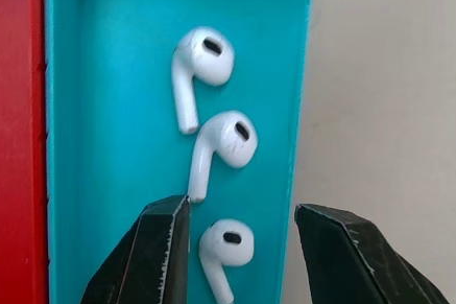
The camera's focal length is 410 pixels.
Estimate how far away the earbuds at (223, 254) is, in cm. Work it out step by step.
Real span ≈ 2.2 cm
Endpoints: (210, 285), (237, 222)
Span in the image = √((237 - 210)² + (285 - 222)²) = 69 px
Depth = focal length × real span / span in the image = 410 × 2.2 / 69 = 13.1 cm
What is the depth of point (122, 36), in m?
0.120
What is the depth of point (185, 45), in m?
0.121
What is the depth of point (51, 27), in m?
0.094
